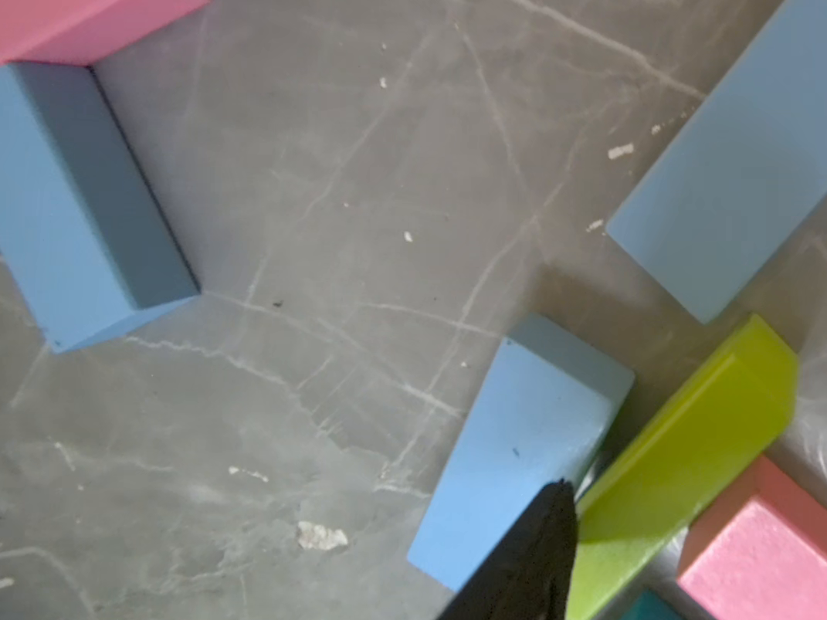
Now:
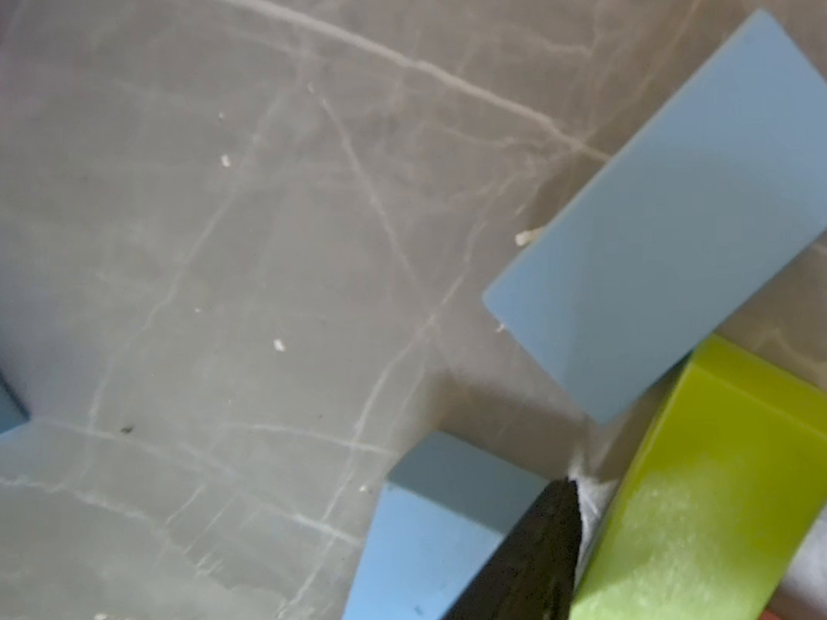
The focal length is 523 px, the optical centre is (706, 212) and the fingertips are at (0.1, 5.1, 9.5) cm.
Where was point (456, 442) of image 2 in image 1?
[548, 323]
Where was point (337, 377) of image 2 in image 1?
[452, 266]
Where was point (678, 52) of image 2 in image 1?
[749, 4]
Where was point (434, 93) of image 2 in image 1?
[553, 32]
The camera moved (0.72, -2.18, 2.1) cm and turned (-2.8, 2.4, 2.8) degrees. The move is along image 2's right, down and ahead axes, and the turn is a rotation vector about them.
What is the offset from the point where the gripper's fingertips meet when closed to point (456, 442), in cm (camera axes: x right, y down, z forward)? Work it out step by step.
Same point in image 1: (548, 323)
Lens distortion: small
Without the rotation = (548, 323) rotated by (2.8, -2.4, -2.8) degrees = (530, 306)
Shift in y = 306 - 442 = -136 px
Pixels from centre = 306 - 212 = 94 px
Depth = (focal length * move down - pixels from centre * move ahead) / shift = (523 * (-2.18) - 94 * 2.1) / (-136) = (-1140.14 - 197.4) / (-136) = -1337.54 / (-136) = 9.8 cm
Right of the camera ≈ -4.7 cm
Down from the camera ≈ 4.0 cm
From the fingertips = (right, down, depth) - fingertips = (-4.7, 4.0, 9.8) - (0.1, 5.1, 9.5) = (-4.8, -1.1, 0.3) cm
Between the fingers? maybe
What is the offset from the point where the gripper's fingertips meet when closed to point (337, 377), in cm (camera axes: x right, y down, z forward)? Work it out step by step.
Same point in image 1: (452, 266)
Lens distortion: small
Without the rotation = (452, 266) rotated by (2.8, -2.4, -2.8) degrees = (428, 254)
Shift in y = 254 - 377 = -123 px
Pixels from centre = 254 - 212 = 42 px
Depth = (focal length * move down - pixels from centre * move ahead) / shift = (523 * (-2.18) - 42 * 2.1) / (-123) = (-1140.14 - 88.2) / (-123) = -1228.34 / (-123) = 10.0 cm
Right of the camera ≈ -7.1 cm
Down from the camera ≈ 3.0 cm
From the fingertips = (right, down, depth) - fingertips = (-7.1, 3.0, 10.0) - (0.1, 5.1, 9.5) = (-7.2, -2.1, 0.5) cm
Between the fingers? no
